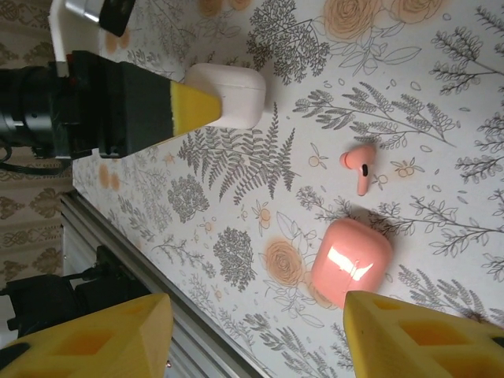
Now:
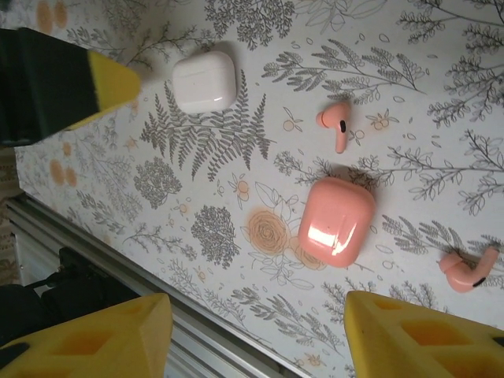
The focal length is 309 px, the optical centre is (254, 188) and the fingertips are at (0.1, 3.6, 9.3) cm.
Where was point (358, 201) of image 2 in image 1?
[374, 247]
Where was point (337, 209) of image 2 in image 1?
[352, 252]
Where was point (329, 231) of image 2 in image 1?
[342, 272]
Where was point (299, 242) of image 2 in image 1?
[312, 278]
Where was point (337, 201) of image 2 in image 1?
[352, 244]
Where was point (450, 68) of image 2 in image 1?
[483, 123]
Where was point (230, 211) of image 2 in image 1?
[250, 236]
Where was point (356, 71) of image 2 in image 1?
[384, 115]
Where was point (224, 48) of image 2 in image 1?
[260, 79]
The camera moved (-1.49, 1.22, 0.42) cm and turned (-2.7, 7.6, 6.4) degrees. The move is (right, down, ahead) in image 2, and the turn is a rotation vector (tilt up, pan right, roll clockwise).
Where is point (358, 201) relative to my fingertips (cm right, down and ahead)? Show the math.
Same point in image 1: (374, 247)
Lens distortion: small
Corrected for the turn = (374, 247) rotated by (2.7, -7.6, -6.4) degrees = (333, 219)
Shift in x = 333 - 358 = -25 px
Pixels from centre = 333 - 254 = 79 px
Depth = (focal length × move right - pixels from centre × move ahead) / shift = (309 × (-1.49) - 79 × 0.42) / (-25) = (-460.41 - 33.18) / (-25) = -493.59 / (-25) = 19.7 cm
Right of the camera = (x - centre x) × depth / focal length = (358 - 254) × 19.7 / 309 = 6.6 cm
Down from the camera = (y - centre y) × depth / focal length = (201 - 188) × 19.7 / 309 = 0.8 cm
From the fingertips = (right, down, depth) - fingertips = (6.6, 0.8, 19.7) - (0.1, 3.6, 9.3) = (6.5, -2.8, 10.4) cm
If I closed now, would that point be between the fingertips? no
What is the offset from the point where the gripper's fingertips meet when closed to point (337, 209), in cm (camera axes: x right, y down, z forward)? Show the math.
Same point in image 1: (352, 252)
Lens distortion: small
Corrected for the turn = (352, 252) rotated by (2.7, -7.6, -6.4) degrees = (313, 227)
Shift in x = 313 - 337 = -24 px
Pixels from centre = 313 - 254 = 59 px
Depth = (focal length × move right - pixels from centre × move ahead) / shift = (309 × (-1.49) - 59 × 0.42) / (-24) = (-460.41 - 24.78) / (-24) = -485.19 / (-24) = 20.2 cm
Right of the camera = (x - centre x) × depth / focal length = (337 - 254) × 20.2 / 309 = 5.4 cm
Down from the camera = (y - centre y) × depth / focal length = (209 - 188) × 20.2 / 309 = 1.4 cm
From the fingertips = (right, down, depth) - fingertips = (5.4, 1.4, 20.2) - (0.1, 3.6, 9.3) = (5.3, -2.2, 10.9) cm
If I closed now, would that point be between the fingertips? no
